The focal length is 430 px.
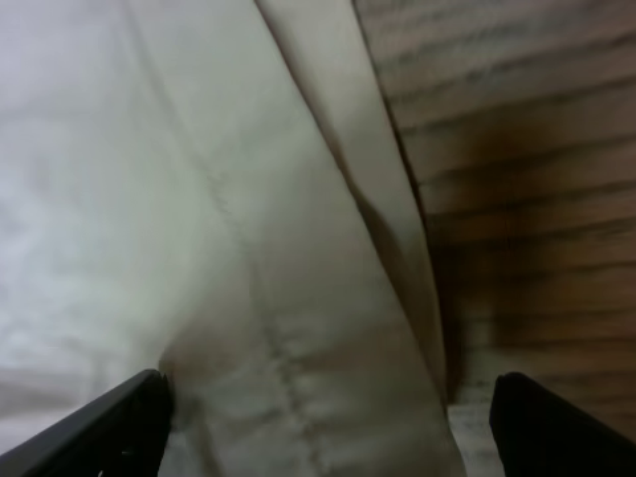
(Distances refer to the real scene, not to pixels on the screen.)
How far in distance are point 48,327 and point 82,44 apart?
0.091 m

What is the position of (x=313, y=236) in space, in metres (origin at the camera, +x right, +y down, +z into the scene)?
(-0.001, -0.001, 0.113)

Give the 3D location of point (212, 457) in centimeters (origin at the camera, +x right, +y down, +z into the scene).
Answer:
(-3.4, 7.2, 14.1)

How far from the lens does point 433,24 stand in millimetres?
93

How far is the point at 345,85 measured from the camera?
0.102 meters

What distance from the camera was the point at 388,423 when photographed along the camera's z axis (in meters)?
0.120

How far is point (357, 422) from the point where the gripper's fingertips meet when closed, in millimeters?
35

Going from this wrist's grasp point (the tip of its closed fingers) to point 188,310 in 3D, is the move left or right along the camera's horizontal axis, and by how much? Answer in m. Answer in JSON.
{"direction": "left", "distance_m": 0.041}

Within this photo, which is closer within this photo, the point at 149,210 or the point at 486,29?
the point at 486,29

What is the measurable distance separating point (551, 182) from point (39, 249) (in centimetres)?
14.9

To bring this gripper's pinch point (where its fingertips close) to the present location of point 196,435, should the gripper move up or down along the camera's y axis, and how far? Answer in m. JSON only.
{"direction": "down", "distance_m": 0.029}

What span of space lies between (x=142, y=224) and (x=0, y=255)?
57 mm

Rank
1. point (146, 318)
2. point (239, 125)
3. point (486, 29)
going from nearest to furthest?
point (486, 29) < point (239, 125) < point (146, 318)

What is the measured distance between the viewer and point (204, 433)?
139 millimetres

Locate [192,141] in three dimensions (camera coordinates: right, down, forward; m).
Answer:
(-0.033, -0.026, 0.115)

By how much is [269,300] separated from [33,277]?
0.270 feet

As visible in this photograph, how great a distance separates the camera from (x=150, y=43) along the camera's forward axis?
0.112 meters

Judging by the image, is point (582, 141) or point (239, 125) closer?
point (582, 141)

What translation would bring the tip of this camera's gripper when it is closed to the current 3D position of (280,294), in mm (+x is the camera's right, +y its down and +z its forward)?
(-13, -19, 25)

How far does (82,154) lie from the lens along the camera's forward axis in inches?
4.95

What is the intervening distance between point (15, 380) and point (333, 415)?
118mm

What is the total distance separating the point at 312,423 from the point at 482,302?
0.062 meters

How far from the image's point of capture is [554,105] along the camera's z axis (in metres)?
0.091

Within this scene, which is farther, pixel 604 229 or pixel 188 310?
pixel 188 310

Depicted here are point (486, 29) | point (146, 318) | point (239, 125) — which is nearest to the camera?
point (486, 29)

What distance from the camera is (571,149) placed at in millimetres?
92

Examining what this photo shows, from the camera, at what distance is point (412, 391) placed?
11.6cm
